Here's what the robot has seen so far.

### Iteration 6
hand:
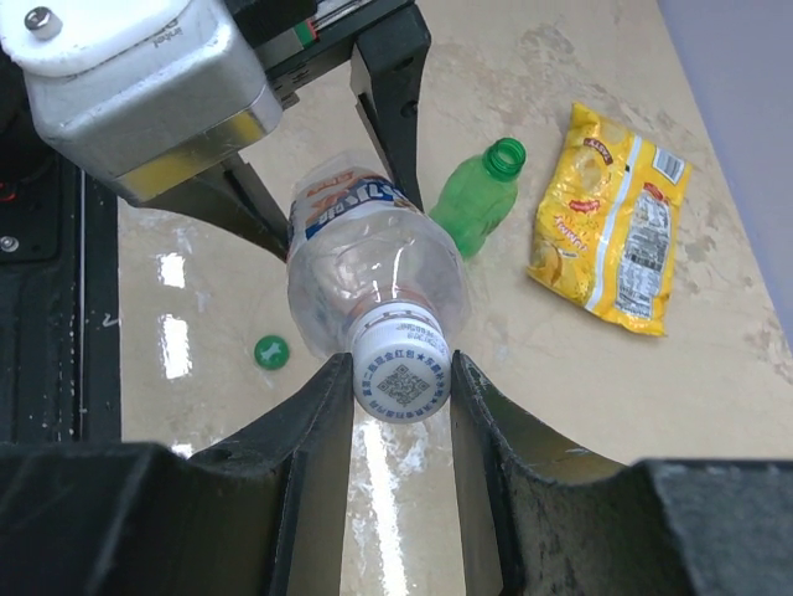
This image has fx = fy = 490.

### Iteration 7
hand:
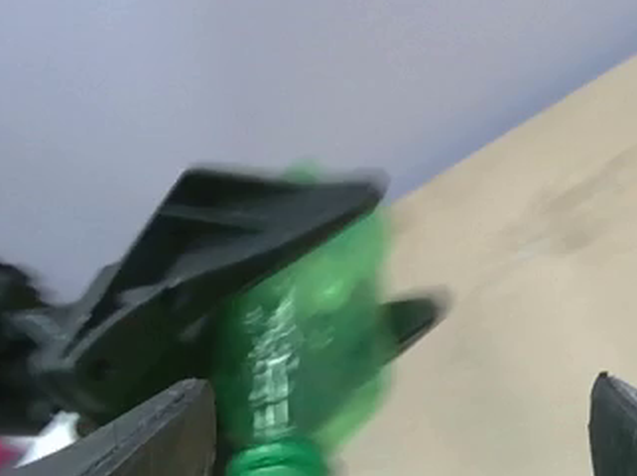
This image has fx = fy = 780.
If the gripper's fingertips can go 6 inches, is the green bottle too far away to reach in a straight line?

No

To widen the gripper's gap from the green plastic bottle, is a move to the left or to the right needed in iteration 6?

left

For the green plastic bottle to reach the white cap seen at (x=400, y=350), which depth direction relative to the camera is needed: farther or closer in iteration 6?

closer

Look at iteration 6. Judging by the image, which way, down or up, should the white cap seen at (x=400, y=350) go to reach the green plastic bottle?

up

